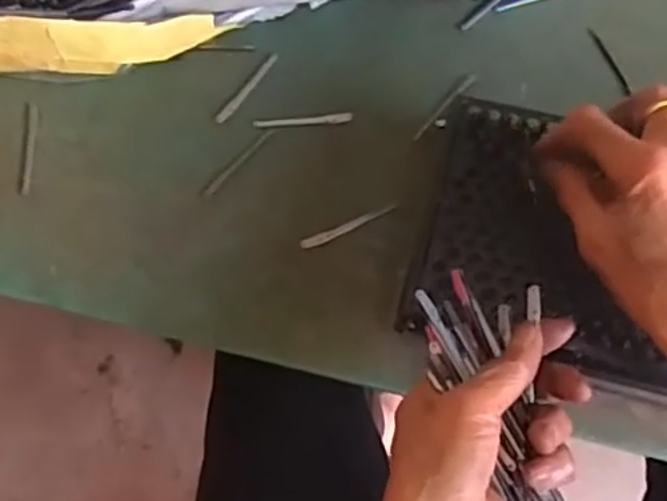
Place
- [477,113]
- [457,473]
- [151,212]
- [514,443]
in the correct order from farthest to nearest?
[151,212] → [477,113] → [514,443] → [457,473]

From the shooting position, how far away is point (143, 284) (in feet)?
1.594

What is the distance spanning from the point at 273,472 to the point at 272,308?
13.6 centimetres

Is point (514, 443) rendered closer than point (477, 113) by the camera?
Yes

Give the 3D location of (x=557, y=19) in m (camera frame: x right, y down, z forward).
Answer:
(0.164, -0.169, 0.559)

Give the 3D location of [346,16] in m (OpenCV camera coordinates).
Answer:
(0.010, -0.172, 0.557)

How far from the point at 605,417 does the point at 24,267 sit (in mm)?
374

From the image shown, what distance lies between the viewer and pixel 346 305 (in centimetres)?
48.5

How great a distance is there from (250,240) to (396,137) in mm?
122

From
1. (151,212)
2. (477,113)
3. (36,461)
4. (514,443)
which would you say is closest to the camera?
(514,443)

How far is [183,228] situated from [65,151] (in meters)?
0.100

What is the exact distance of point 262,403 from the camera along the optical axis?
1.855ft

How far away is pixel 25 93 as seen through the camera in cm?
52.7

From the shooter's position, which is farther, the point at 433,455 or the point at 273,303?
the point at 273,303

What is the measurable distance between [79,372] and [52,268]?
0.611 m

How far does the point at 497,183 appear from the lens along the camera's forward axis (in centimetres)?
43.2

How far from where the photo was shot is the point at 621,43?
0.545 m

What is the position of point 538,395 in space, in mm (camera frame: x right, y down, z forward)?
(99, 70, 367)

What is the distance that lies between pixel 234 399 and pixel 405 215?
195 millimetres

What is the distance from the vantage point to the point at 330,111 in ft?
1.747

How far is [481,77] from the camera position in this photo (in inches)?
21.32

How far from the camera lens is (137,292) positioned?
1.585 feet

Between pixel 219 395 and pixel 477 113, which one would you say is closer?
pixel 477 113
